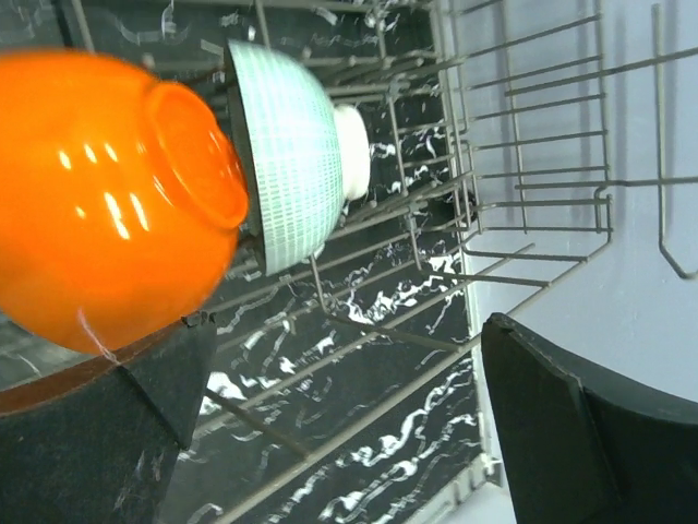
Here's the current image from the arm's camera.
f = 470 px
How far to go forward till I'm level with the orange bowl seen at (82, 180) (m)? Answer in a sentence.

In the pointing direction, the distance still to close between the jaws and the orange bowl seen at (82, 180) is 0.03m.

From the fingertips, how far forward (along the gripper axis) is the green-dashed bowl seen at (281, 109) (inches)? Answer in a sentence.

Only counting the approach direction, the green-dashed bowl seen at (281, 109) is forward of the fingertip plane by 4in.

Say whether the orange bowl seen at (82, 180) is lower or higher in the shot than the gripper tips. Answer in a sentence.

In the shot, the orange bowl seen at (82, 180) appears higher than the gripper tips.

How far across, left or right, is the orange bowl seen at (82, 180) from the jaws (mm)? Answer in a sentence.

Laterally, the orange bowl seen at (82, 180) lies away from the gripper tips by 77mm left.

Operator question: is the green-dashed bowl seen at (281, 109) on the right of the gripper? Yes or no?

No.

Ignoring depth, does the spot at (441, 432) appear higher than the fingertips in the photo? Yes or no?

No.

